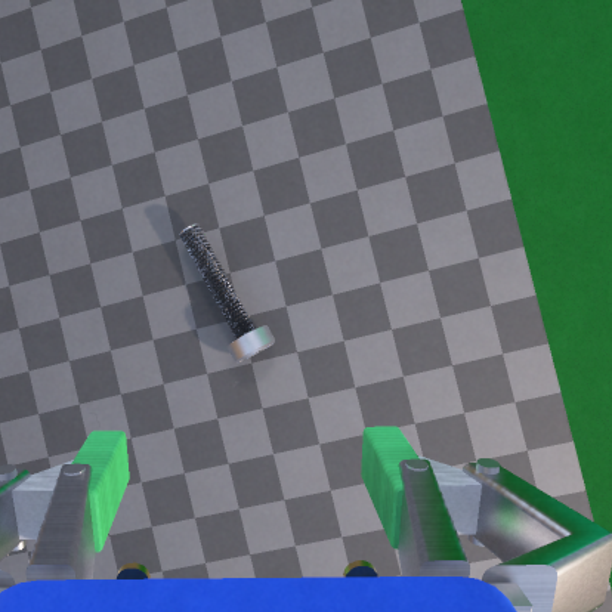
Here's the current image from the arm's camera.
In the wrist camera view, aligning the jaws with the spot at pixel column 130, row 58 takes a move of 0.079 meters left and 0.157 meters up.
Measured from the camera, the bolt is 0.358 meters away.
Relative to the end effector, the bolt falls on the left.
Only counting the approach direction, the spot at pixel column 130, row 58 is forward of the fingertip plane by 0.301 meters.
